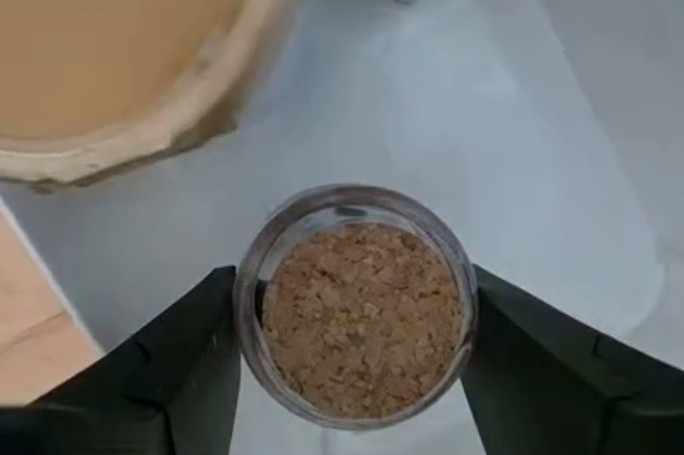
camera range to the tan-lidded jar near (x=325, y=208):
87 millimetres
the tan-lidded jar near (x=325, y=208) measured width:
36 millimetres
